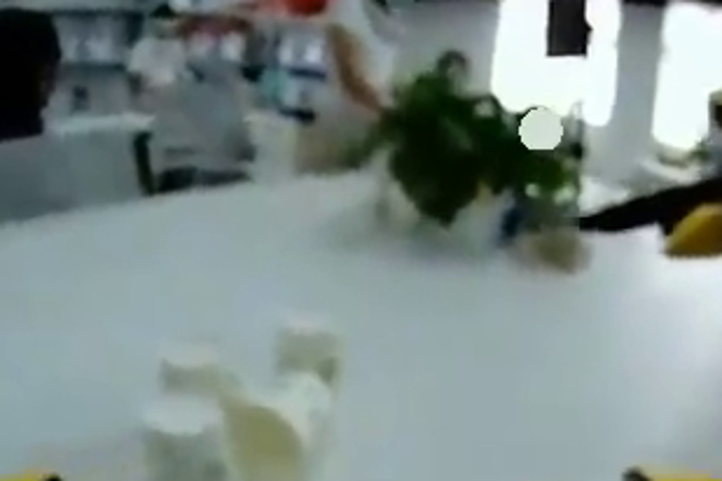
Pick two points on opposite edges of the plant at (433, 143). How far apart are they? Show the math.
Real span ≈ 31.3 cm
Opposite edges: (380, 115), (532, 197)
Span in pixels = √((532 − 380)² + (197 − 115)²) = 173 px
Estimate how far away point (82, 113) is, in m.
4.30
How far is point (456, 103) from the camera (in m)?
0.81
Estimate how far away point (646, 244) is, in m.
1.02
